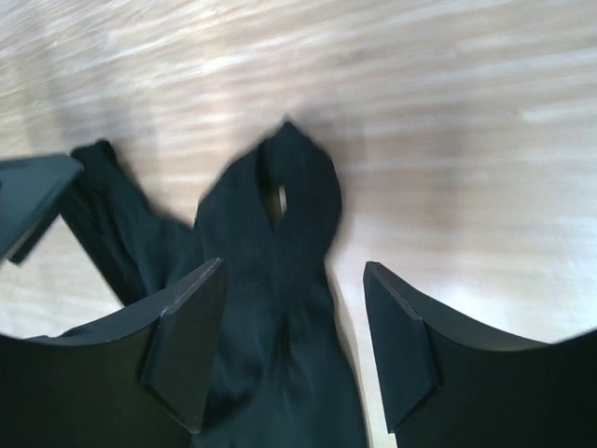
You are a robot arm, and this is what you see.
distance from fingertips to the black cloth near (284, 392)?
about 12 centimetres
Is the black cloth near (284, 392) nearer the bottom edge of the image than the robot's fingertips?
yes
